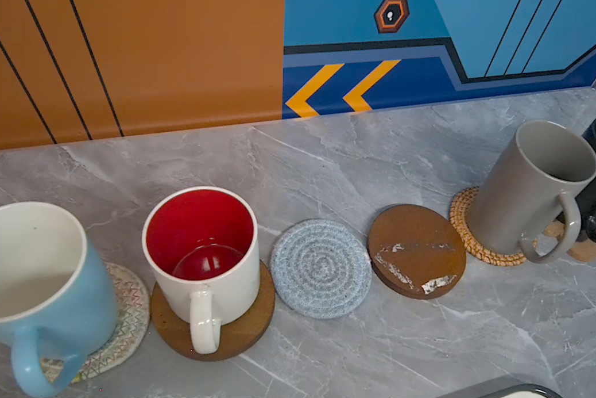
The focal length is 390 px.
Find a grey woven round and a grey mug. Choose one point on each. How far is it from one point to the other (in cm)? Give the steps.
Grey woven round: pixel (320, 268), depth: about 39.4 cm
Grey mug: pixel (531, 186), depth: about 35.6 cm
Offset in the image plane: about 20.9 cm
Depth offset = 39.4 - 35.6 = 3.8 cm
Distance = sqrt(offset in the image plane^2 + depth offset^2) = sqrt(20.9^2 + 3.8^2) = 21.2 cm
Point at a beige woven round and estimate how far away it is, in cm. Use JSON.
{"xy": [125, 305], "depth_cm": 34.7}
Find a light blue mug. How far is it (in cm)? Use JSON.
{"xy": [20, 280], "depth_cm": 29.3}
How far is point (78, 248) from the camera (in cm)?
28.2
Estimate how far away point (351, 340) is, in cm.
36.6
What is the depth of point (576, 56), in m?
0.637
